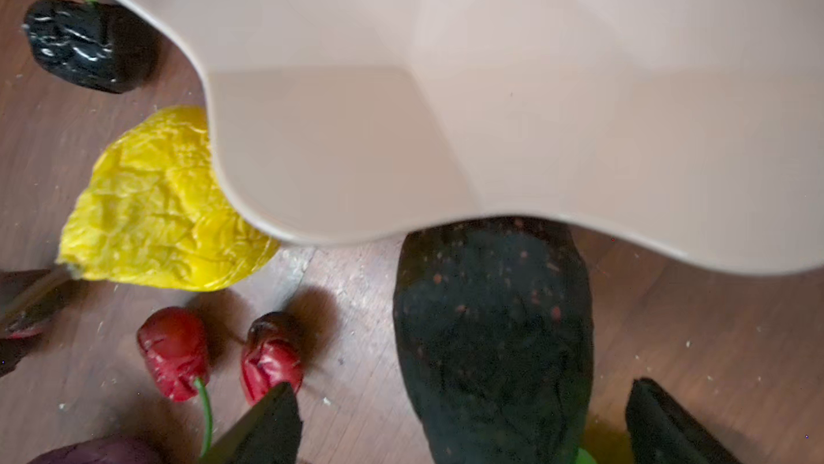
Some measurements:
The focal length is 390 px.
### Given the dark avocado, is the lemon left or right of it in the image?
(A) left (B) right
(A) left

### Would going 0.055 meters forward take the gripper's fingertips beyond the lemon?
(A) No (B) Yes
(B) Yes

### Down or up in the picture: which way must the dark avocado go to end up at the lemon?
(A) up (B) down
(A) up

